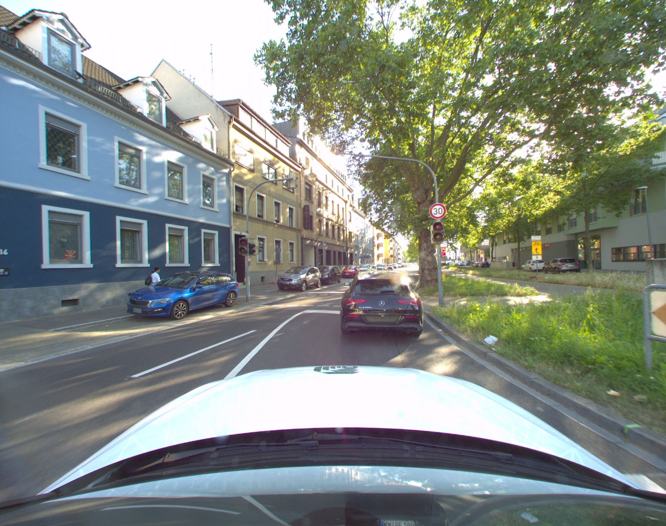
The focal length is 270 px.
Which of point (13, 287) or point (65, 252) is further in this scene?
point (65, 252)

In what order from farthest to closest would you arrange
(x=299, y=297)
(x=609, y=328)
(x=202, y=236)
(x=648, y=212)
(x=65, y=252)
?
1. (x=648, y=212)
2. (x=202, y=236)
3. (x=299, y=297)
4. (x=65, y=252)
5. (x=609, y=328)

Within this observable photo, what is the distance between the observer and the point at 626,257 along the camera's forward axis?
84.9 ft

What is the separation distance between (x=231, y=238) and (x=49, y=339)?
1162cm

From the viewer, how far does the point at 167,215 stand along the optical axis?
13.4 metres

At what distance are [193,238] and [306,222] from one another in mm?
14192

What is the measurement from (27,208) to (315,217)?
2405 cm

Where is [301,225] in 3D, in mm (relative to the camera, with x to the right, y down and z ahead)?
(-3236, -3777, 27665)

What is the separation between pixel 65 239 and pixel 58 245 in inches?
12.7

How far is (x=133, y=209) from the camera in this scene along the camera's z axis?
38.7 feet

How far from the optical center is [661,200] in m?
22.0

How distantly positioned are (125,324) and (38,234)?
450 cm

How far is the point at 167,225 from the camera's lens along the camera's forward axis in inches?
528

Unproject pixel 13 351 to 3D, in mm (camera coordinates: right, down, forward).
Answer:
(-6681, 1825, 5607)

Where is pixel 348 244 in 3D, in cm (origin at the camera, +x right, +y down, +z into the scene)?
(252, -307, 4438)

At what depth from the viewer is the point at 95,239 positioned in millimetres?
10448

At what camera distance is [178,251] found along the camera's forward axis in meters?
14.6

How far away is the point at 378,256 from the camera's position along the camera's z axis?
73.2 meters

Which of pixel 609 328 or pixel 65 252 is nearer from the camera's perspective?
pixel 609 328

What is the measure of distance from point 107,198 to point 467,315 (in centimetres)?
1377

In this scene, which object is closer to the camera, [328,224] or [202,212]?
[202,212]

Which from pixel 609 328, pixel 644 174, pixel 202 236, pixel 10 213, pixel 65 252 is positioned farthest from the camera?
pixel 644 174

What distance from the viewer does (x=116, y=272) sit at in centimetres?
1111
